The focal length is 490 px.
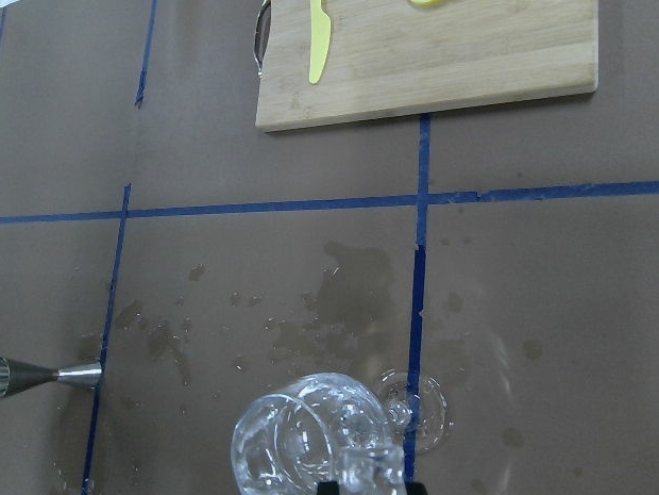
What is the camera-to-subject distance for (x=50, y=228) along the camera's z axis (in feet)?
2.326

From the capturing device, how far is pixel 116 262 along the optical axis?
630mm

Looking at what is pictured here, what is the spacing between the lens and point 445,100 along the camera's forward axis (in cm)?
43.7

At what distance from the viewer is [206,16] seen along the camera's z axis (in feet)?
2.057

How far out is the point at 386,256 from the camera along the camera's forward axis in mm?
456

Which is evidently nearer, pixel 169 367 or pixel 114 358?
pixel 169 367

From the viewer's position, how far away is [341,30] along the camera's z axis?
0.502 metres

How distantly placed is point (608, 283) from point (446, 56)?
0.775 feet

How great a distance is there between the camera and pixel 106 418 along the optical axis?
1.939ft

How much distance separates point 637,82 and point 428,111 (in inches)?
6.49

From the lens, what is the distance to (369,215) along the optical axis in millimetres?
471

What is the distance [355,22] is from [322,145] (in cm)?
12.6

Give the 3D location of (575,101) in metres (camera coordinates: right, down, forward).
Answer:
(0.201, -0.119, 0.400)

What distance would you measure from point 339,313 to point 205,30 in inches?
16.07

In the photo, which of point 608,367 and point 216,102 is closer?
point 608,367

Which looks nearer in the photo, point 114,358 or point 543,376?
point 543,376

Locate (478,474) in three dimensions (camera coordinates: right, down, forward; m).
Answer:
(0.118, 0.178, 0.387)
